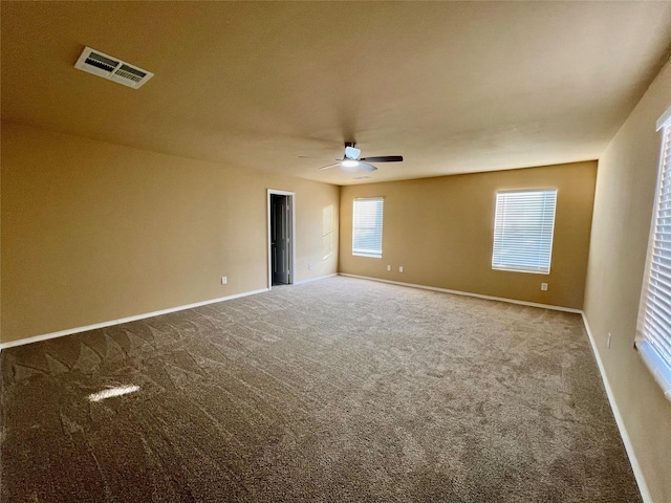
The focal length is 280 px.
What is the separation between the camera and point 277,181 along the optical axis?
6.09 meters

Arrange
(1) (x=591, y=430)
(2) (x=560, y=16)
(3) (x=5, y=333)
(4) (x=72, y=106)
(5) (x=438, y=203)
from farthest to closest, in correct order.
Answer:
(5) (x=438, y=203)
(3) (x=5, y=333)
(4) (x=72, y=106)
(1) (x=591, y=430)
(2) (x=560, y=16)

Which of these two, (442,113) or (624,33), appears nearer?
(624,33)

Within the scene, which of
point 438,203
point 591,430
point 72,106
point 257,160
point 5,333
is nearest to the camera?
point 591,430

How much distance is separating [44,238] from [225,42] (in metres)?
3.45

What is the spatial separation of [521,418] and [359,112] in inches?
112

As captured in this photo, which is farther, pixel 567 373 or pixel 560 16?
pixel 567 373

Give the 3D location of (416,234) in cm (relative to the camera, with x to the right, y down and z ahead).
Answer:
(185, -39, 647)

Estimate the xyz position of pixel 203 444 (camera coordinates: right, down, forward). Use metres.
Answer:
(-0.86, 1.26, 1.85)

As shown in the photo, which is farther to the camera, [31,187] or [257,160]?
[257,160]

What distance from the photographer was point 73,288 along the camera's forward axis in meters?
3.60

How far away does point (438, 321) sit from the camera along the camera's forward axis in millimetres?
4242

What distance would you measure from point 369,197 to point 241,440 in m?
6.11

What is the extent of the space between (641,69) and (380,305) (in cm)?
404

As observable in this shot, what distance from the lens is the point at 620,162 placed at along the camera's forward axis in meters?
2.90

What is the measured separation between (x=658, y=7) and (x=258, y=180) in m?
5.36

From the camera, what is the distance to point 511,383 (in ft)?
8.60

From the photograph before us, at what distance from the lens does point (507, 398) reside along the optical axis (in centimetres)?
238

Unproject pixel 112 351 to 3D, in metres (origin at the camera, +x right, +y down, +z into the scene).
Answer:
(-2.47, 1.11, 3.15)

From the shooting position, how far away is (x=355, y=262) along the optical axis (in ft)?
25.3

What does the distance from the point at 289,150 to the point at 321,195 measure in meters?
3.22

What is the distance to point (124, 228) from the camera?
4004 millimetres

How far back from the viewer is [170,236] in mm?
4488
